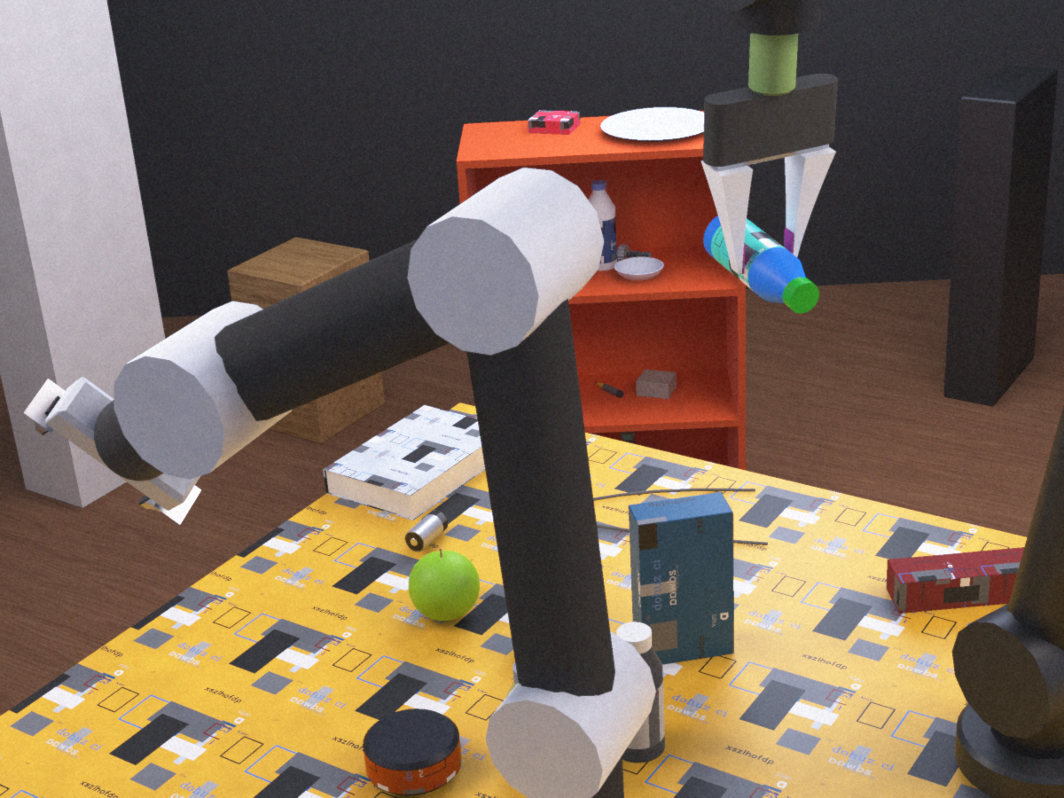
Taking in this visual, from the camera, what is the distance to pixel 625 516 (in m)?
1.799

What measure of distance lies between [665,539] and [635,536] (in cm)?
2.9

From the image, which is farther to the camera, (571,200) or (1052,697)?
(1052,697)

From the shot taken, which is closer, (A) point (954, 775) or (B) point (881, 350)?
(A) point (954, 775)

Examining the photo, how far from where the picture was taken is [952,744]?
140.7cm

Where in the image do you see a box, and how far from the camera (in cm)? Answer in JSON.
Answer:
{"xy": [684, 575], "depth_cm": 150.0}

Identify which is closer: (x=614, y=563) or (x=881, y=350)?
(x=614, y=563)

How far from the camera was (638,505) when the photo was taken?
150.0 cm

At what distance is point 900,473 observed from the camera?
367.9 cm

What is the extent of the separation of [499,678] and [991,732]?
45.6 cm

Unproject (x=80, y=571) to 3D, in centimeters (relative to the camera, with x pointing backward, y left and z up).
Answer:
(-350.4, 98.7, -37.7)

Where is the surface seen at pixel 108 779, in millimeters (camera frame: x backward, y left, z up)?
(-1432, 378, -340)

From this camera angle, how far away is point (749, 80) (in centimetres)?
138.9

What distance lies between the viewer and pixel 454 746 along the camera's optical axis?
1.395 meters

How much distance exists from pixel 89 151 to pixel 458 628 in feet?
7.513

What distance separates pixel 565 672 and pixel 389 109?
358.4cm

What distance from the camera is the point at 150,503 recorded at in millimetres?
1272

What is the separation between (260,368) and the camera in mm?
1056

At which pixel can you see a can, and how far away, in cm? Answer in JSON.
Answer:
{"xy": [412, 752], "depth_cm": 138.6}
